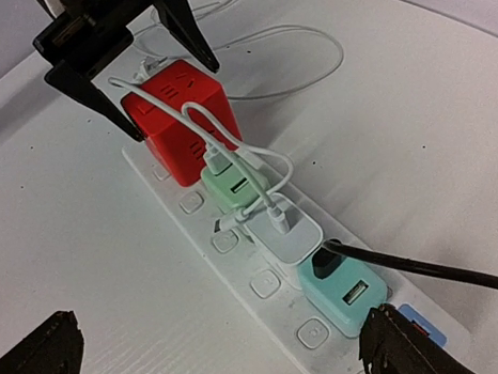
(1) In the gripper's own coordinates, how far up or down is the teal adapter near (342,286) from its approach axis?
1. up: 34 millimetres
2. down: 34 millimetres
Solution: 2.
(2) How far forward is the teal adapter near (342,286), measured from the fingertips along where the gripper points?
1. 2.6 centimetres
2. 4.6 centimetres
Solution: 2.
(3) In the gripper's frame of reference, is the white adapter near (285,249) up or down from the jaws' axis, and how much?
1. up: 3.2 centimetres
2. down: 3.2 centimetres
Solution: 2.
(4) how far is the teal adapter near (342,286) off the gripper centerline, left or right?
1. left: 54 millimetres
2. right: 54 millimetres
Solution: 2.
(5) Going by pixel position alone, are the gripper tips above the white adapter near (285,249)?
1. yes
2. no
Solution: 2.
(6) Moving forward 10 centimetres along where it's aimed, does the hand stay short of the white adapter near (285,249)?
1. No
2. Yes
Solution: 1.
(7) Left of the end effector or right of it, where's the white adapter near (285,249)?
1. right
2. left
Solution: 1.
